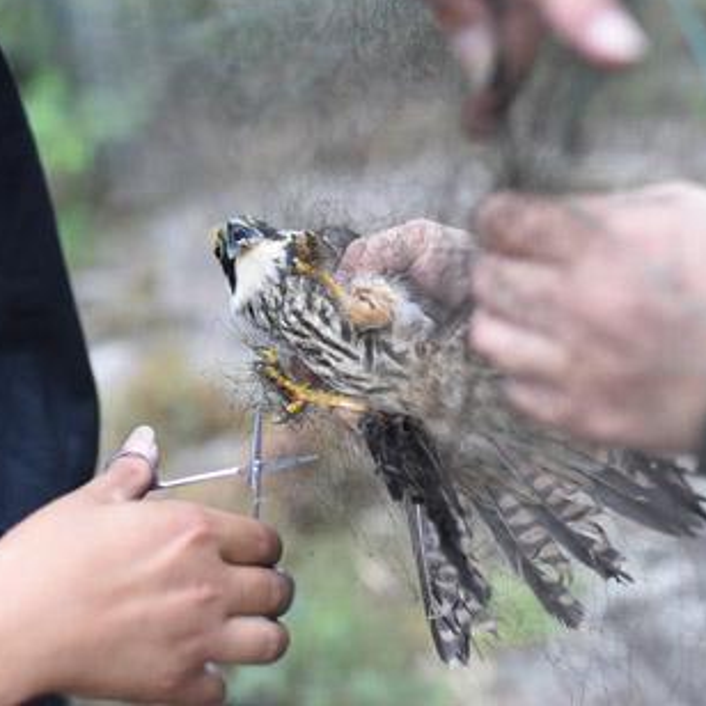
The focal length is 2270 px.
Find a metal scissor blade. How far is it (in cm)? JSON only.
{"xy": [237, 471], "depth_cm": 111.4}
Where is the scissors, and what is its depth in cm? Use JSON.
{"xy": [246, 468], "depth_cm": 112.1}
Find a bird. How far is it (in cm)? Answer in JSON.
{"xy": [436, 432], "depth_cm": 104.1}
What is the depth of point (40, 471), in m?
1.17
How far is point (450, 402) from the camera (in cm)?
102.2
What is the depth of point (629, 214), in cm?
85.9
